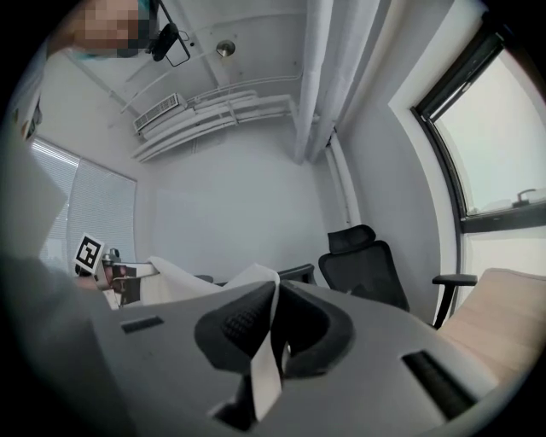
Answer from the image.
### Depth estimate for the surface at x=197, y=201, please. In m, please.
That's 1.756 m.

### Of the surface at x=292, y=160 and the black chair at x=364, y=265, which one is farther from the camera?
The surface at x=292, y=160 is deeper.

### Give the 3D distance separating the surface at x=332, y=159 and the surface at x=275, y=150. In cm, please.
Around 86.1 cm.

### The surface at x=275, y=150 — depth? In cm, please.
Depth: 177.0 cm.

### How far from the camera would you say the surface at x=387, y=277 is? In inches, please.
The camera is 24.1 in from the surface at x=387, y=277.

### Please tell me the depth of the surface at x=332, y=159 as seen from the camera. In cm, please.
130.2 cm.

